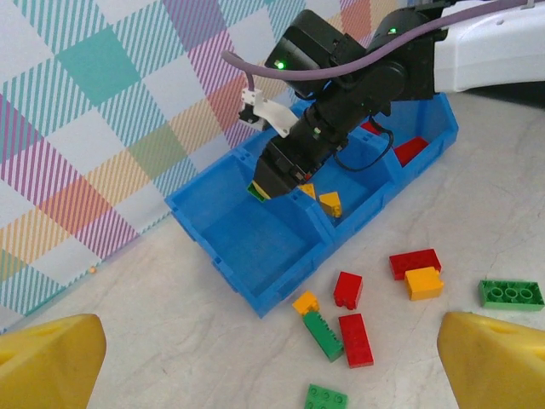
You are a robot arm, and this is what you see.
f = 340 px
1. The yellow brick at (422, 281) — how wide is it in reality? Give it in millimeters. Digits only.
43
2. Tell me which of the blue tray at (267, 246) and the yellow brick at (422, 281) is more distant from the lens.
blue tray
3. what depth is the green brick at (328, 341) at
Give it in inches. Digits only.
17.1
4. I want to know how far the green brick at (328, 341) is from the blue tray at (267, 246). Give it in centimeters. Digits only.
19.8
